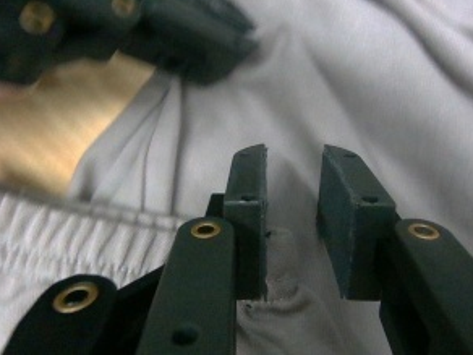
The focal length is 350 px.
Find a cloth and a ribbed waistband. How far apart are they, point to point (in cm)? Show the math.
Cloth: pixel (421, 67), depth ≈ 11.5 cm
Ribbed waistband: pixel (17, 232), depth ≈ 9.8 cm
Gap across the image ≈ 13.2 cm
Depth gap = 11.5 - 9.8 = 1.7 cm
Total distance = √(gap across the image² + depth gap²) = √(13.2² + 1.7²) = 13.3 cm
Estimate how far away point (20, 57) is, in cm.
7.8
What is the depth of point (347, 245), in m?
0.073
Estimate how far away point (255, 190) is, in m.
0.074
